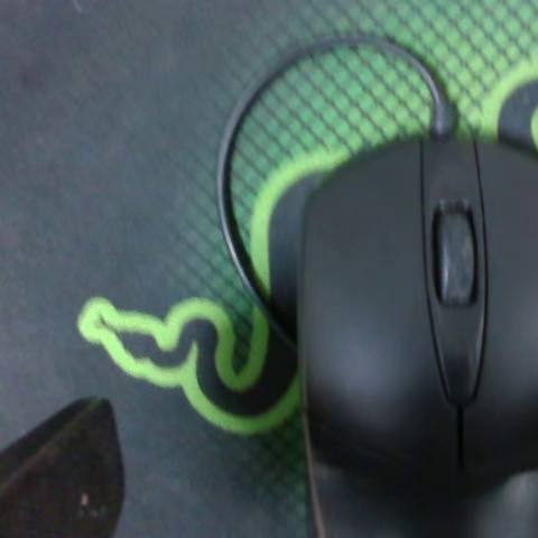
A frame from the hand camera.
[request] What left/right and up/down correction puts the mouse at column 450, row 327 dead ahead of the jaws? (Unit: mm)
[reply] 12 millimetres to the right; 19 millimetres up.
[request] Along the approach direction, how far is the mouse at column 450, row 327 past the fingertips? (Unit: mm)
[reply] 7 millimetres.
